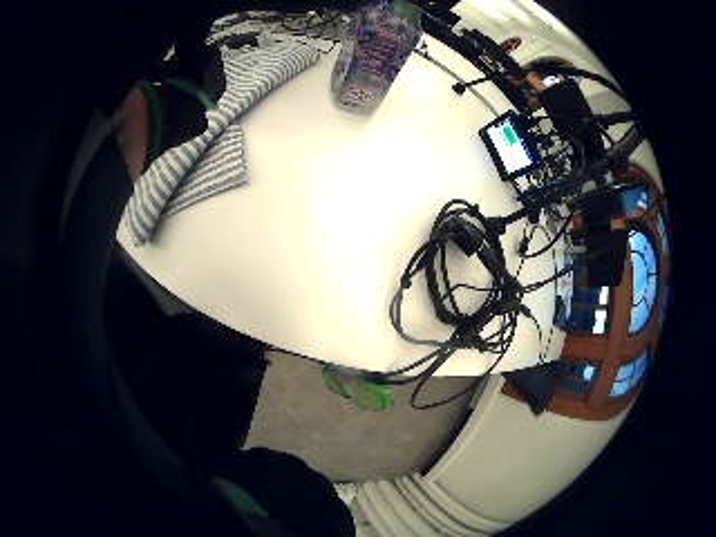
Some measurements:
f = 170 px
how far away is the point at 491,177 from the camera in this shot The camera is 244 millimetres from the point at 491,177.
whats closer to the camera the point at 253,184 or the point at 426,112 The point at 253,184 is nearer the lens.
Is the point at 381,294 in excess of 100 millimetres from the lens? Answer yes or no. Yes.
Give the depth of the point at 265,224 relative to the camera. Approximately 156 millimetres.
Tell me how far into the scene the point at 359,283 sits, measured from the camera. 170 millimetres, roughly.
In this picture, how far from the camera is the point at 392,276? Around 178 millimetres.
